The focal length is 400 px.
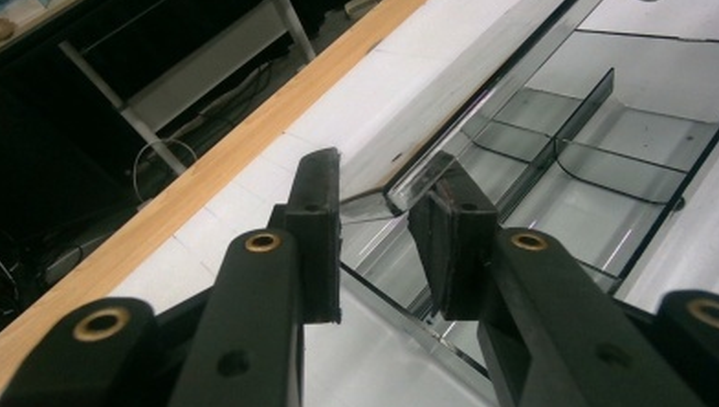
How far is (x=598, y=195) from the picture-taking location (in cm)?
19.9

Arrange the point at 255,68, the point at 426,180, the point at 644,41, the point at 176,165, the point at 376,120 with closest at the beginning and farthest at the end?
the point at 426,180 < the point at 644,41 < the point at 376,120 < the point at 176,165 < the point at 255,68

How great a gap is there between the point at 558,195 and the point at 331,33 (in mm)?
2079

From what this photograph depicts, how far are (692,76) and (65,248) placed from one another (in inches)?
78.48

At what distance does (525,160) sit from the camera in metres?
0.227

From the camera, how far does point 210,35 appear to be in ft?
5.011

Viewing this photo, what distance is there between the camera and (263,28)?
1656 millimetres

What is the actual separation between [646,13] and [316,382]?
1.049 ft

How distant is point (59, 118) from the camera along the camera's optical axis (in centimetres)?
125.2

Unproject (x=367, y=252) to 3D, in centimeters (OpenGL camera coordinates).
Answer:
(0.4, -2.7, -22.0)

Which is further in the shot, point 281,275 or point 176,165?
point 176,165

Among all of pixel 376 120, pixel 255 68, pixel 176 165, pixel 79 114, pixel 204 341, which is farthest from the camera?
pixel 255 68

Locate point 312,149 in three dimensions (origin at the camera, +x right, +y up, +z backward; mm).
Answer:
(-36, 42, -310)

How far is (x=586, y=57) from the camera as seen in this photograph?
0.883ft

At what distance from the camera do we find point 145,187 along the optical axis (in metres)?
1.581

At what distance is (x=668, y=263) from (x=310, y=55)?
1739 mm

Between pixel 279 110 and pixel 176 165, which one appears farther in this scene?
pixel 176 165

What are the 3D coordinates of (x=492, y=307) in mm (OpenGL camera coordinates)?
(27, -21, -81)

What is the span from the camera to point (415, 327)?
0.149 metres

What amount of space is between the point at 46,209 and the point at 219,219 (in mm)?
1551

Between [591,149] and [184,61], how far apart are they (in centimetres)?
157.3

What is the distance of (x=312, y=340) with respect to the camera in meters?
0.203

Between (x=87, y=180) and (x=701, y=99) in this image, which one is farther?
(x=87, y=180)
